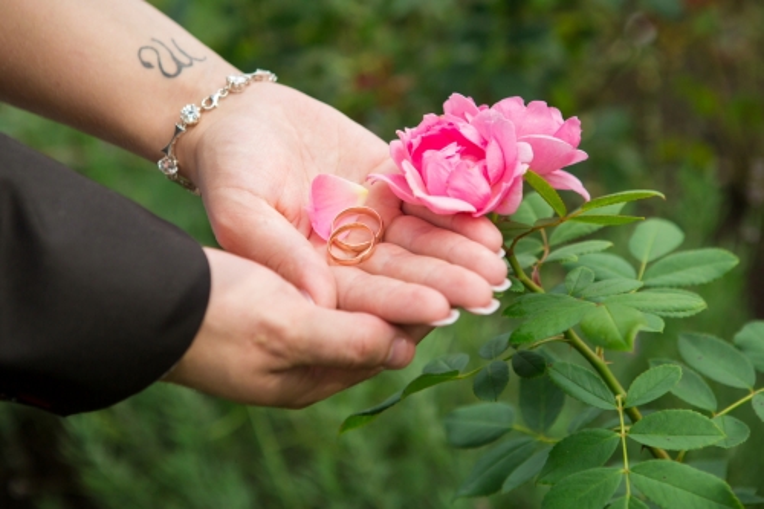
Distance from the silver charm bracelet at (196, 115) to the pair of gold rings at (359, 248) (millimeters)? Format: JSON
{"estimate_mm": 140}
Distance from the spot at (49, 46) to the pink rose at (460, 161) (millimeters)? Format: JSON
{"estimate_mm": 253}
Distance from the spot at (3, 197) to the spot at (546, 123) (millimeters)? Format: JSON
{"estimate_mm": 204}
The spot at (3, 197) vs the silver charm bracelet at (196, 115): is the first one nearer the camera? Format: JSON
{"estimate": true}
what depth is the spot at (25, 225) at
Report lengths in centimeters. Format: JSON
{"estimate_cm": 42.0}
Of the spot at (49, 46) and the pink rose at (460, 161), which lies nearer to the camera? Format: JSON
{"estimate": "pink rose at (460, 161)"}
